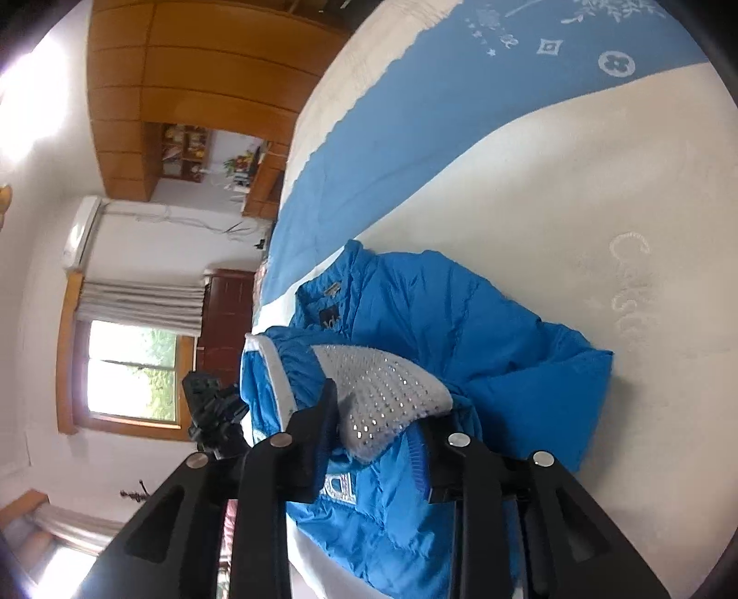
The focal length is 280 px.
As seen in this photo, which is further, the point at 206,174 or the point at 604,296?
the point at 206,174

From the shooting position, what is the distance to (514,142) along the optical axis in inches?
5.98

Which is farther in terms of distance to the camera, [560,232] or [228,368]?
[228,368]

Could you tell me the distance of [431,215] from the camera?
224 millimetres

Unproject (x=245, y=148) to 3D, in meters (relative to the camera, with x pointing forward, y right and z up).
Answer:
(2.647, -1.426, 1.911)

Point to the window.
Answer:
(132, 371)

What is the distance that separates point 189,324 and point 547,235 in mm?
2816

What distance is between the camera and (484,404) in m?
0.122

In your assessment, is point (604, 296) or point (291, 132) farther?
point (291, 132)

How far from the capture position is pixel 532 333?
129 mm

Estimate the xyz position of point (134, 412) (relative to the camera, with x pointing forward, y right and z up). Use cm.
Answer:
(192.9, -229.4, -98.0)

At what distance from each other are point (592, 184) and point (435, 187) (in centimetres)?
13.9

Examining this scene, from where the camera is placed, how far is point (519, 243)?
0.502 ft

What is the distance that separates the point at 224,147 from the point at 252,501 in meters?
3.562

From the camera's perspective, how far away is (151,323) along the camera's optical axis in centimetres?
208.8

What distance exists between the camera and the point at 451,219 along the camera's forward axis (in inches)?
8.07

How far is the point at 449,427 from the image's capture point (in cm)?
9.2
